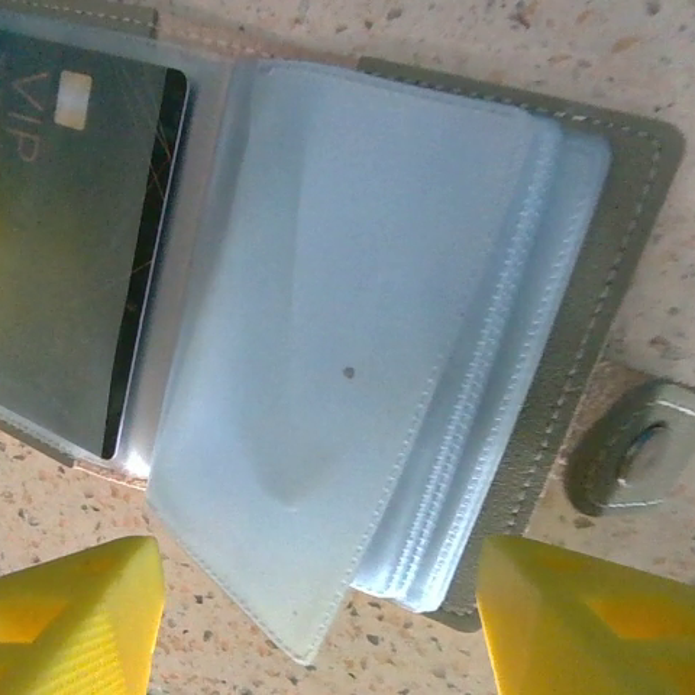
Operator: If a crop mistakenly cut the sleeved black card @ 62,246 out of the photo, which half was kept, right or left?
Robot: right
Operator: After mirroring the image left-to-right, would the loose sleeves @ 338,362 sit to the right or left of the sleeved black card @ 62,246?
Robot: left
